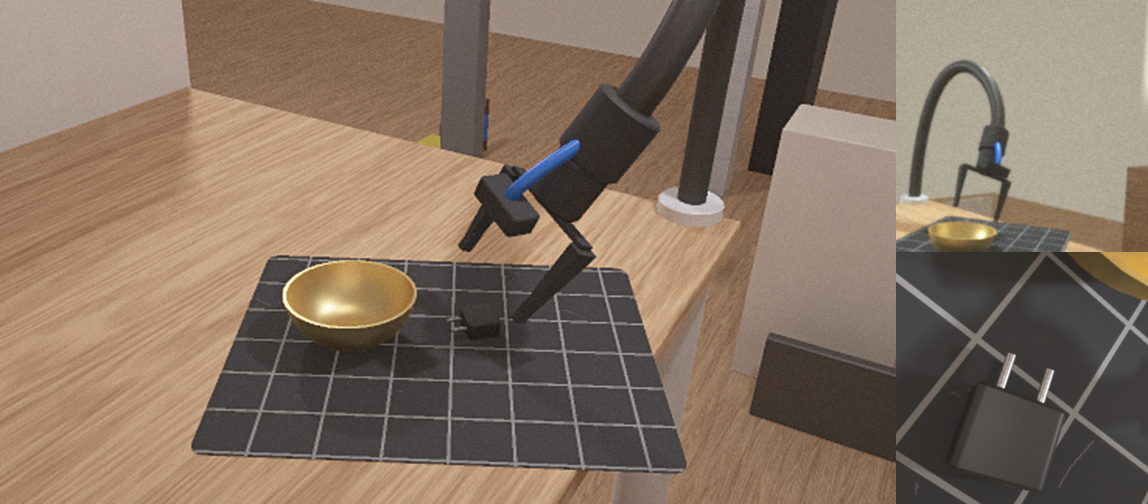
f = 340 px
the spot at pixel (920,471) observed depth (millimetres): 146
the plug located at (1007,433) observed depth (millimetres): 135
the spot at pixel (937,328) observed depth (millimetres): 154
